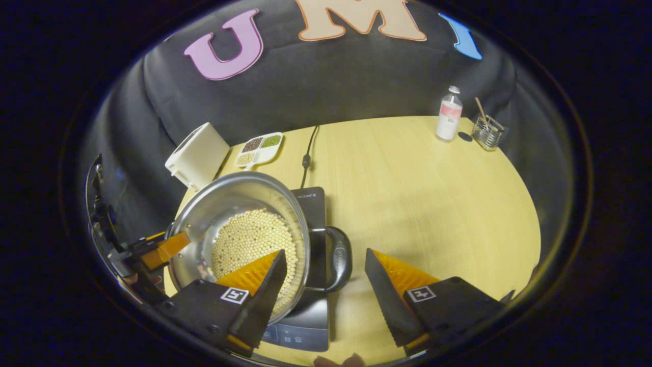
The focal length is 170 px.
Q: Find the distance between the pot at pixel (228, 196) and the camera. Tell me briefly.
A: I'd say 25.1 cm.
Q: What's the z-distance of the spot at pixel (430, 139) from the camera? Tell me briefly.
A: Somewhere near 40.0 cm.
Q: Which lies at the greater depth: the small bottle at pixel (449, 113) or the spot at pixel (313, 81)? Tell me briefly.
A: The more distant is the spot at pixel (313, 81).
